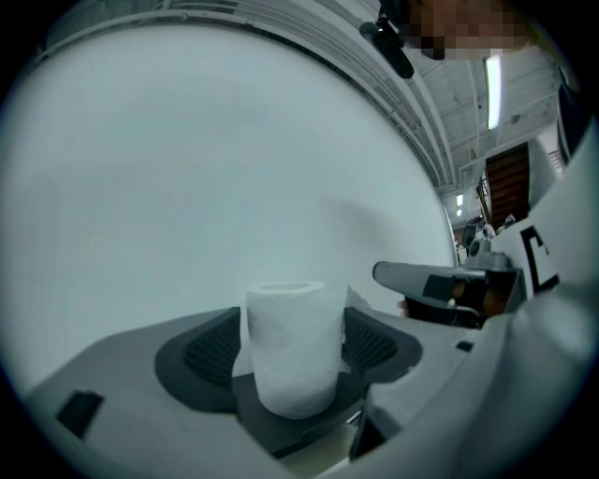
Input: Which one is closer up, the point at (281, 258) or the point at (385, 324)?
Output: the point at (385, 324)
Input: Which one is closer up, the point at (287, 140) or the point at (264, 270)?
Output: the point at (264, 270)
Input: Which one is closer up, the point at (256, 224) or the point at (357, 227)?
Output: the point at (256, 224)
